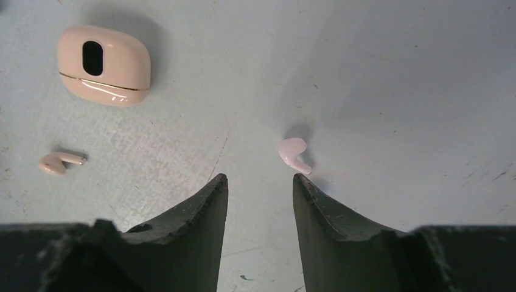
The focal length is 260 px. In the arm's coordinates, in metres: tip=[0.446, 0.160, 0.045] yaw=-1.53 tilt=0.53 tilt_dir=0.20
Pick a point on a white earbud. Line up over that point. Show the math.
White earbud: pixel (292, 146)
Going straight down, the gripper lands at: (264, 152)
Gap right in the picture ~ 0.019 m
Gap up in the picture ~ 0.006 m
Picture right, in the arm's axes = (cos(yaw), sin(yaw)) = (cos(-1.53), sin(-1.53)) = (0.041, -0.999)
Picture up, in the arm's axes = (-sin(yaw), cos(yaw)) = (0.999, 0.041)
Move = gap right * picture right + gap up * picture up = 0.019 * (0.041, -0.999) + 0.006 * (0.999, 0.041) = (0.007, -0.019) m
Goal = tip + move = (0.446, 0.160) + (0.007, -0.019) = (0.453, 0.141) m
Distance to move = sqrt(0.007**2 + (-0.019)**2) = 0.02025 m
Lined up to begin with (within 0.02 m)? 0.02025 >= 0.02, so no
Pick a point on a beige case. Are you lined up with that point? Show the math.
Beige case: pixel (117, 87)
Going straight down, the gripper lands at: (264, 152)
Gap right in the picture ~ -0.085 m
Gap up in the picture ~ 0.050 m
Picture right, in the arm's axes = (cos(yaw), sin(yaw)) = (cos(-1.53), sin(-1.53)) = (0.041, -0.999)
Picture up, in the arm's axes = (-sin(yaw), cos(yaw)) = (0.999, 0.041)
Move = gap right * picture right + gap up * picture up = -0.085 * (0.041, -0.999) + 0.050 * (0.999, 0.041) = (0.046, 0.087) m
Goal = tip + move = (0.446, 0.160) + (0.046, 0.087) = (0.492, 0.247) m
Distance to move = sqrt(0.046**2 + 0.087**2) = 0.098 m
Lined up (within 0.02 m)? 0.098 >= 0.02, so no
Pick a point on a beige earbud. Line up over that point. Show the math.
Beige earbud: pixel (52, 166)
Going straight down, the gripper lands at: (264, 152)
Gap right in the picture ~ -0.160 m
Gap up in the picture ~ -0.012 m
Picture right, in the arm's axes = (cos(yaw), sin(yaw)) = (cos(-1.53), sin(-1.53)) = (0.041, -0.999)
Picture up, in the arm's axes = (-sin(yaw), cos(yaw)) = (0.999, 0.041)
Move = gap right * picture right + gap up * picture up = -0.160 * (0.041, -0.999) + (-0.012) * (0.999, 0.041) = (-0.019, 0.159) m
Goal = tip + move = (0.446, 0.160) + (-0.019, 0.159) = (0.427, 0.319) m
Distance to move = sqrt((-0.019)**2 + 0.159**2) = 0.160 m
Lined up to begin with (within 0.02 m)? 0.160 >= 0.02, so no
